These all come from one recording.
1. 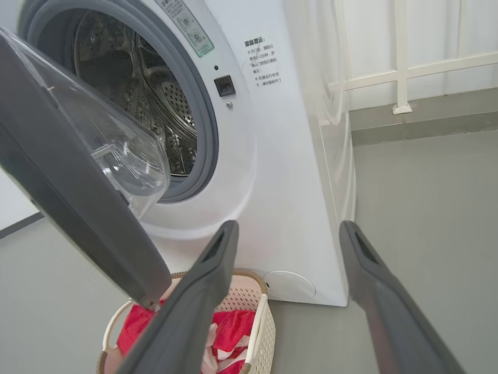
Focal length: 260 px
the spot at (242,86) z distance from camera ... 308 mm
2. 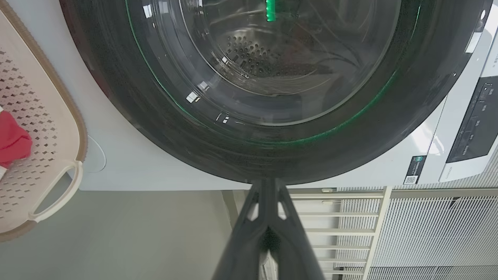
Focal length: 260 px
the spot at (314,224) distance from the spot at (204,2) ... 1600 mm
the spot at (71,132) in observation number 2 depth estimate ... 421 mm
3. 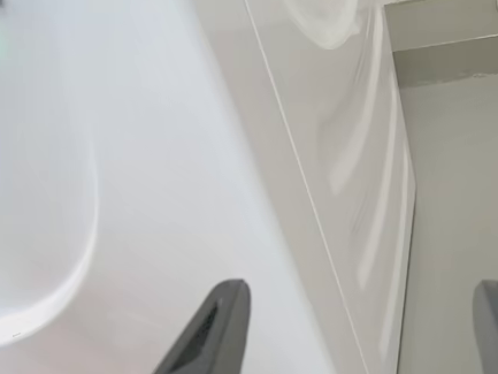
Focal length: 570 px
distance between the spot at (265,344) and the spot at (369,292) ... 139 mm
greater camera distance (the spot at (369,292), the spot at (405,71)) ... The spot at (405,71)
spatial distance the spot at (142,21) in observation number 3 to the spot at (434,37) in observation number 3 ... 863 mm
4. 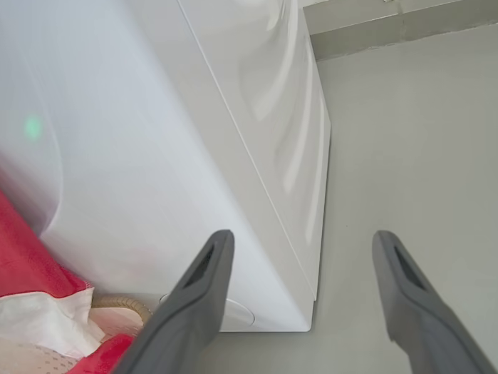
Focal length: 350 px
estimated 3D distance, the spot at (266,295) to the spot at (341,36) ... 761 mm
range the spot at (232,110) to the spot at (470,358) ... 234 mm
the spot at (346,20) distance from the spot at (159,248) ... 821 mm
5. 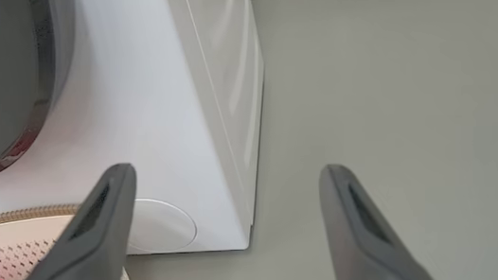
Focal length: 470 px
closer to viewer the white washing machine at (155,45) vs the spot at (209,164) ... The white washing machine at (155,45)
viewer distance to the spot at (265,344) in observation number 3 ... 344 mm
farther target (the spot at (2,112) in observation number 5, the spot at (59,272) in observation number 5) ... The spot at (2,112) in observation number 5
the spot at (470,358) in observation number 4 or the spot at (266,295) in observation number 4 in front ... The spot at (470,358) in observation number 4
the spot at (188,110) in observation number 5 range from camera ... 424 mm
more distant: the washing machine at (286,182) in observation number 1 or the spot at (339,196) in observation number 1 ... The spot at (339,196) in observation number 1
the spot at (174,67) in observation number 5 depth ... 395 mm
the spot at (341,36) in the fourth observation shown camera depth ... 888 mm
